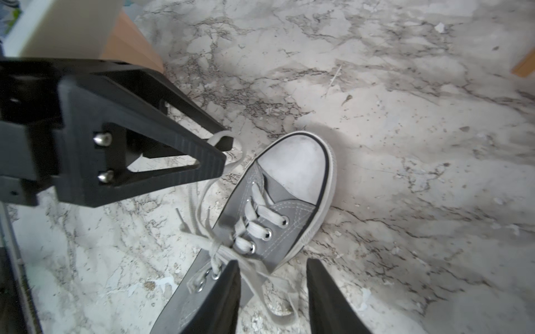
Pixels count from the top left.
> how far is the knot at (215, 248) in front of gripper along the direction its pointing
Ignoring sideways offset, the knot at (215, 248) is ahead of the fingertips along the tool axis by 45 mm.
> Would lining up on the knot at (215, 248) mean heading right?
no
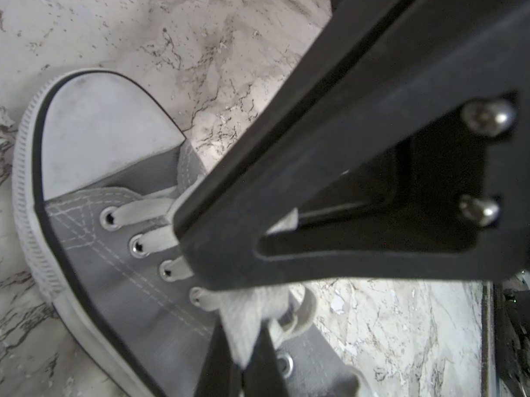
> how far is the grey canvas low-top shoe at (114, 285) in front of gripper along the direction its pointing
Ignoring sideways offset, the grey canvas low-top shoe at (114, 285) is ahead of the fingertips along the tool axis by 22 mm.
> Would lining up on the grey canvas low-top shoe at (114, 285) mean heading right?
no
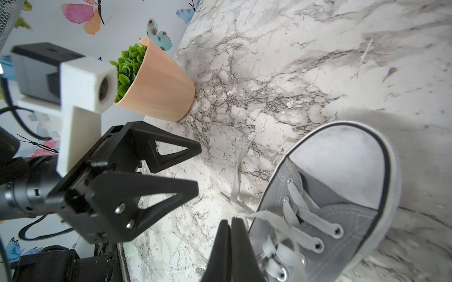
> how far is the sneaker at (342, 195) in front of gripper along the direction its pointing
Ignoring sideways offset, the sneaker at (342, 195) is ahead of the fingertips along the tool axis by 22 mm.
> Would lining up on the sneaker at (342, 195) mean heading right?
yes
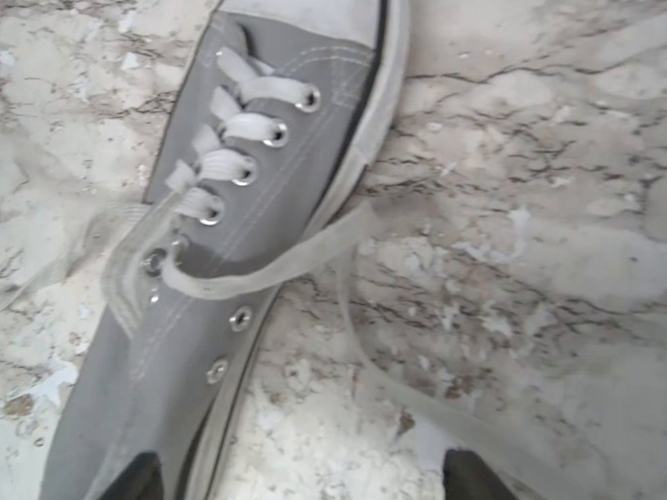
> how far is the grey canvas sneaker at (238, 247) in front of gripper along the direction its pointing
Ignoring sideways offset, the grey canvas sneaker at (238, 247) is ahead of the fingertips along the tool axis by 62 mm.
> Would lining up on the grey canvas sneaker at (238, 247) mean heading right?
no
